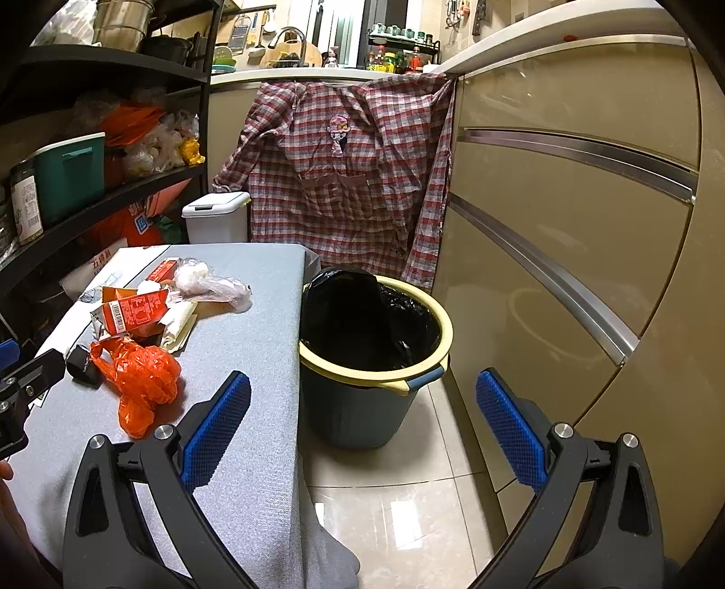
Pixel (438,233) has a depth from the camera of 705 millimetres.
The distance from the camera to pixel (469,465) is 492 millimetres.
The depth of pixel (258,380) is 282 millimetres.
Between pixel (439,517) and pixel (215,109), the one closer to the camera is pixel (439,517).
